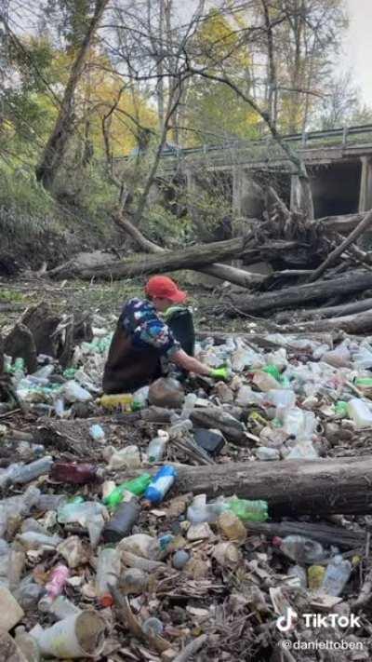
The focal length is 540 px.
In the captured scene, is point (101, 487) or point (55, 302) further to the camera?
point (55, 302)

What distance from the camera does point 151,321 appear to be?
3.27m

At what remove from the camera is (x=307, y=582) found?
179 cm

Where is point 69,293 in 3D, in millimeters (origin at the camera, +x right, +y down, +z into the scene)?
(-1653, -527, 7688)

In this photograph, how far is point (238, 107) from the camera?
14.4 m

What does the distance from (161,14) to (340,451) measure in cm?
1032

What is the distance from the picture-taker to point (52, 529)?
6.48 ft

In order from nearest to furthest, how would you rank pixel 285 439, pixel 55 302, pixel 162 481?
pixel 162 481, pixel 285 439, pixel 55 302

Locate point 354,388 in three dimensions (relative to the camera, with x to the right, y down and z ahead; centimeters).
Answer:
(113, 38, 362)

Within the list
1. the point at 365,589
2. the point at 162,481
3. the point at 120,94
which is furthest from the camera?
the point at 120,94

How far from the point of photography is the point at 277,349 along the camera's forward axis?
462cm

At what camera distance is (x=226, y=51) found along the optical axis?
426 inches

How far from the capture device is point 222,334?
5070 millimetres

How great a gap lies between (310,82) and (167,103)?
1049cm

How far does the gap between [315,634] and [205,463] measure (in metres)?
0.98

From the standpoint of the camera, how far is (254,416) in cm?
311

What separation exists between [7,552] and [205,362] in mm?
2483

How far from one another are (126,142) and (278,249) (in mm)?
7804

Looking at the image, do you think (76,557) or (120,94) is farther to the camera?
(120,94)

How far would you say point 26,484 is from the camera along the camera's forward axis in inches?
89.8

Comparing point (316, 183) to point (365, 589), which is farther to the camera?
point (316, 183)

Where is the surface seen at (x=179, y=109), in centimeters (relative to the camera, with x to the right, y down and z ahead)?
(-15, -481, 1180)

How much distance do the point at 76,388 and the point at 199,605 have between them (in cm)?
208
